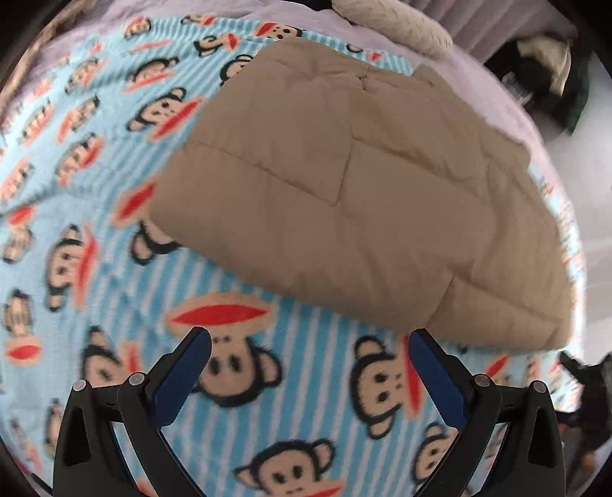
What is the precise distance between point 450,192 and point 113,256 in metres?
0.255

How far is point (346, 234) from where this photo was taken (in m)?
0.139

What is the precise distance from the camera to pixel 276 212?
0.450ft

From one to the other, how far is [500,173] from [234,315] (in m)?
0.260

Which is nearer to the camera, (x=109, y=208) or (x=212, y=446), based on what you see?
(x=212, y=446)

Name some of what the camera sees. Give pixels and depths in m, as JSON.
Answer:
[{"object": "quilt", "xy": [360, 199], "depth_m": 0.144}]

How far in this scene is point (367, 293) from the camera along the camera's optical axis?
141 mm

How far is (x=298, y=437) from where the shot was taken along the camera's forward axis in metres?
0.132

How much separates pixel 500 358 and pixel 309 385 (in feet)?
0.765

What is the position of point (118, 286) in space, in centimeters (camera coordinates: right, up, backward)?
(-13.7, -1.8, -13.0)

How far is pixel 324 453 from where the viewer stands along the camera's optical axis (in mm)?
131

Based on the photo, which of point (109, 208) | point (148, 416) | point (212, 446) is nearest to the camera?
point (148, 416)

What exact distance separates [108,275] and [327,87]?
240 millimetres

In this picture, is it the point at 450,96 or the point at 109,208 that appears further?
the point at 450,96

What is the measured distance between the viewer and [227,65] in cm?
21.0

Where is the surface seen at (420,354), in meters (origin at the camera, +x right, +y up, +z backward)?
(0.050, -0.041, -0.090)

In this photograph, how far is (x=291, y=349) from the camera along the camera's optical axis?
153 millimetres

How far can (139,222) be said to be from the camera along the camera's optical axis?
147 mm
